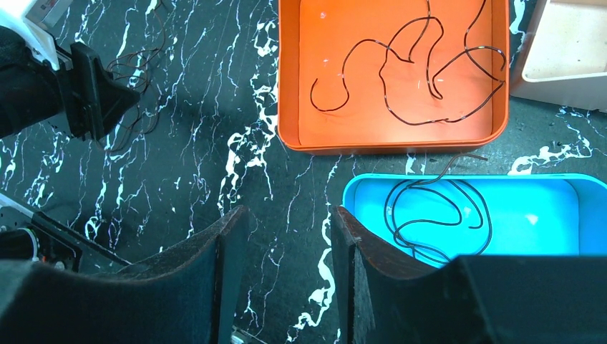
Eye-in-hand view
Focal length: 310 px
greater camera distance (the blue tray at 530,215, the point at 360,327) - The blue tray at 530,215.
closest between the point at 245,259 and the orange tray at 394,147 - The orange tray at 394,147.
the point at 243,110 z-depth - 363mm.
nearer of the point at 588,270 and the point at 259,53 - The point at 588,270.
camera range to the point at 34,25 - 233mm.
